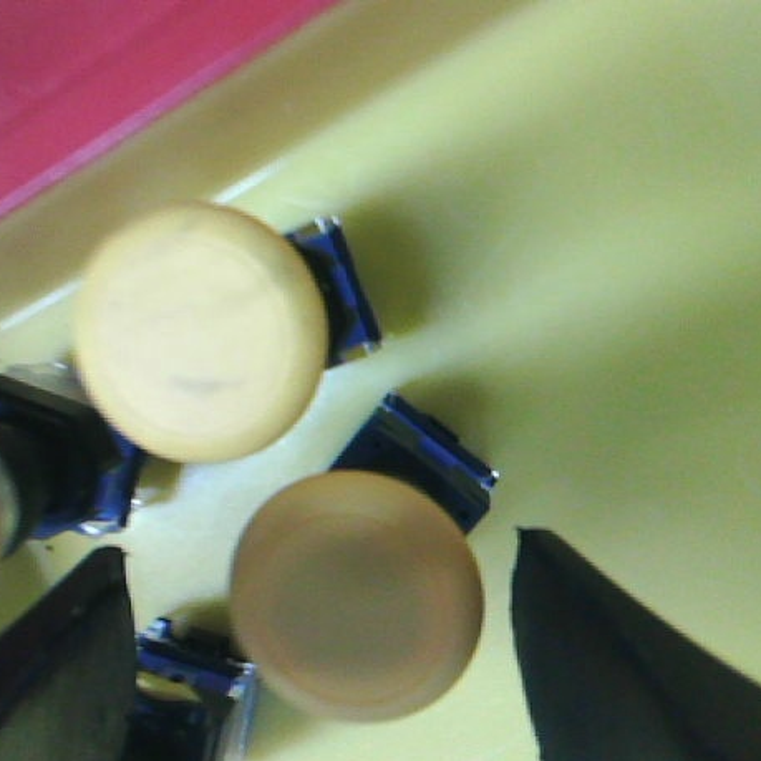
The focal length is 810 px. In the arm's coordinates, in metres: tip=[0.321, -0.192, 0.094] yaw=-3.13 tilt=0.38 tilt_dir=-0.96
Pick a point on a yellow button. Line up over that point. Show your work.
Yellow button: at (355, 576)
Spot straight below the gripper: (338, 587)
Error right in the image ≈ 0.003 m
Error up in the image ≈ 0.002 m
Image right, in the arm's axes = (cos(yaw), sin(yaw)) = (cos(-3.13), sin(-3.13)) = (-1.000, -0.012)
Image up, in the arm's axes = (-sin(yaw), cos(yaw)) = (0.012, -1.000)
Move = error right × image right + error up × image up = 0.003 × (-1.000, -0.012) + 0.002 × (0.012, -1.000) = (-0.003, -0.002) m
Goal = tip + move = (0.321, -0.192) + (-0.003, -0.002) = (0.318, -0.194) m
Length of the move = √((-0.003)² + (-0.002)²) = 0.004 m
Lined up to begin with (within 0.02 m)? 0.004 < 0.02, so yes
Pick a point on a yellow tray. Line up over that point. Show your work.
Yellow tray: at (591, 198)
Spot straight below the gripper: (338, 587)
Error right in the image ≈ 0.045 m
Error up in the image ≈ 0.067 m
Image right, in the arm's axes = (cos(yaw), sin(yaw)) = (cos(-3.13), sin(-3.13)) = (-1.000, -0.012)
Image up, in the arm's axes = (-sin(yaw), cos(yaw)) = (0.012, -1.000)
Move = error right × image right + error up × image up = 0.045 × (-1.000, -0.012) + 0.067 × (0.012, -1.000) = (-0.044, -0.068) m
Goal = tip + move = (0.321, -0.192) + (-0.044, -0.068) = (0.277, -0.260) m
Length of the move = √((-0.044)² + (-0.068)²) = 0.081 m
Lined up to begin with (within 0.02 m)? 0.081 ≥ 0.02, so no
